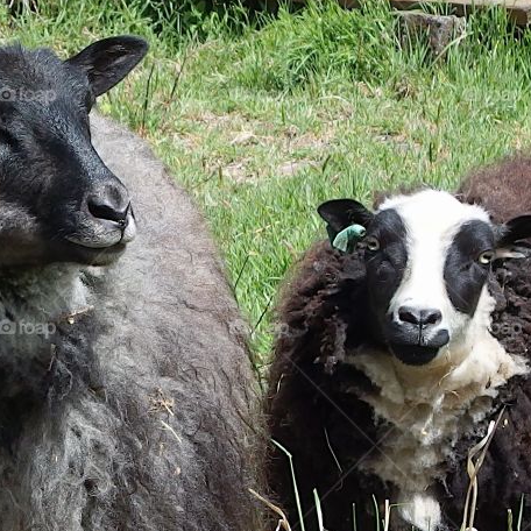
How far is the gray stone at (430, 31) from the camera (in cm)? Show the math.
Edges: (394, 27), (464, 35)
Actual span ~ 37.3 cm
Span in pixels = sqrt((464 - 394)**2 + (35 - 27)**2) = 70 px
Focal length ~ 1710 px
Depth = focal length * actual span / span in pixels = 1710 * 37.3 / 70 = 911.2 cm
